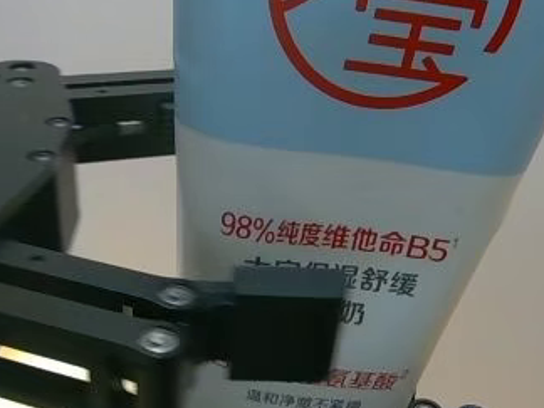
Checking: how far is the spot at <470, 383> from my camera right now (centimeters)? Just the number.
36.9

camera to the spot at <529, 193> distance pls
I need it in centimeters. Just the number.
32.1

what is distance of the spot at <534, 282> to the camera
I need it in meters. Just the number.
0.333

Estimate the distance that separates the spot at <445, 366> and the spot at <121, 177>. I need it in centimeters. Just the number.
25.2

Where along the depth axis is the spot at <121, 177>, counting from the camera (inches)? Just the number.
18.5

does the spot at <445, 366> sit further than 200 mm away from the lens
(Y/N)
Y.

